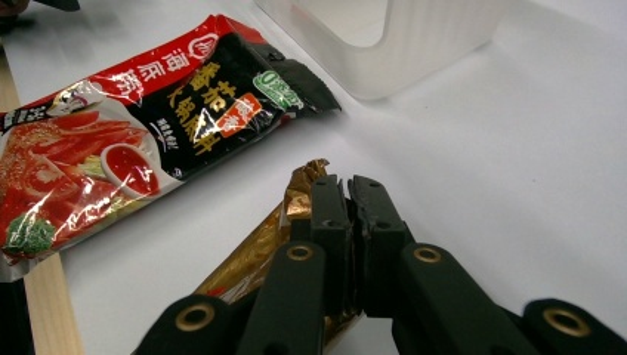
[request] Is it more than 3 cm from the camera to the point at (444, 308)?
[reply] yes
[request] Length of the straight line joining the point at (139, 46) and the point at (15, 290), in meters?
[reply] About 0.243 m, straight-line.
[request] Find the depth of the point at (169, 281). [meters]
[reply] That's 0.185 m.
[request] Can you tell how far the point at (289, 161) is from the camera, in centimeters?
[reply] Maybe 21.9 cm.
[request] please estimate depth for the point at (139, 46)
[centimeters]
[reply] Its depth is about 32.7 cm.
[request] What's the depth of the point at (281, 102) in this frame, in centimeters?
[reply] 20.8 cm.
